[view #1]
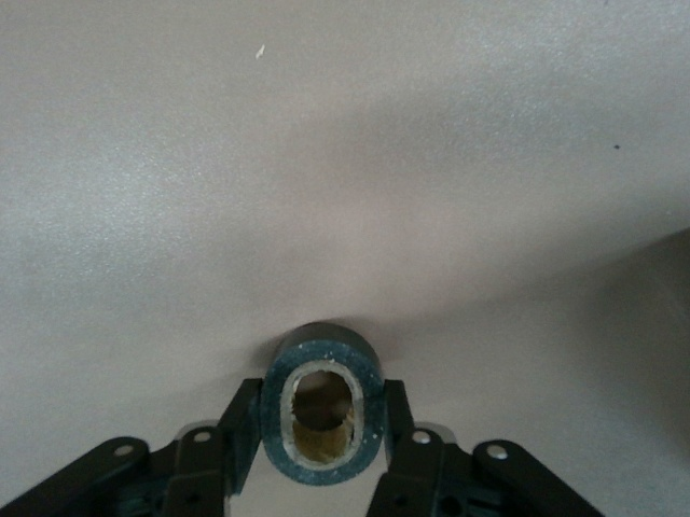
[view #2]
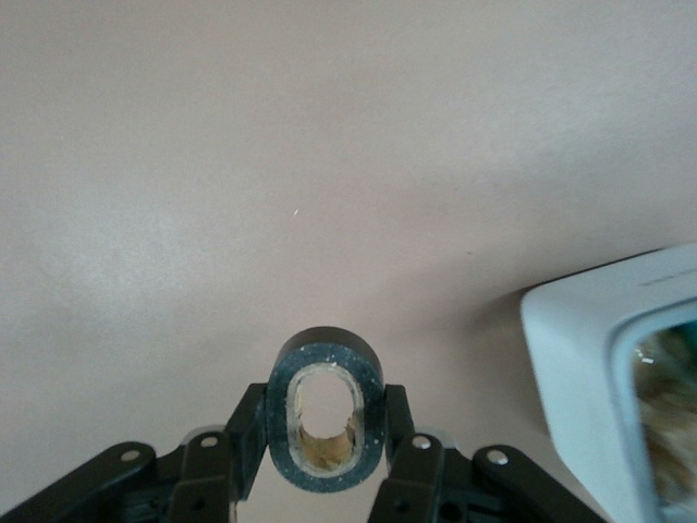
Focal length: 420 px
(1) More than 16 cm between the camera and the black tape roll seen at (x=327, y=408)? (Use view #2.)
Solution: Yes
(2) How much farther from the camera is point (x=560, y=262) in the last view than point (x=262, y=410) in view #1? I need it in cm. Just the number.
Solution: 16.6
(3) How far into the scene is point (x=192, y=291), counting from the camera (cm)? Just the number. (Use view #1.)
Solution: 15.5
